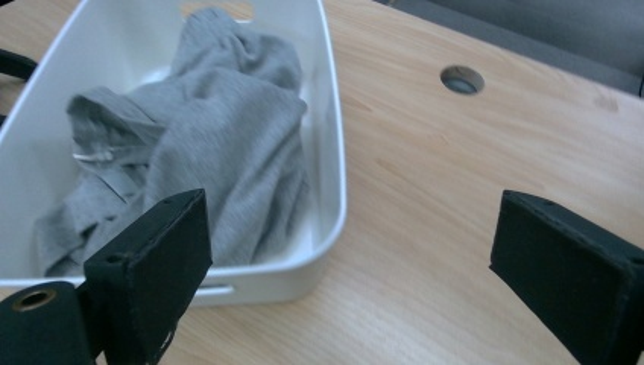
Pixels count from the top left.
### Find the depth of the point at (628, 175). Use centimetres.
I'd estimate 30.8 centimetres.

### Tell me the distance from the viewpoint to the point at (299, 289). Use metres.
It's about 0.227 metres away.

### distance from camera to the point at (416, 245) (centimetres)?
About 26.6 centimetres from the camera.

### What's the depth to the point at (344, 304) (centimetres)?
Close to 24.0 centimetres.

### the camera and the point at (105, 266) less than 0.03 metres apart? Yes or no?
no

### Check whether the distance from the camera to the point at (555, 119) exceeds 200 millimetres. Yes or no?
yes

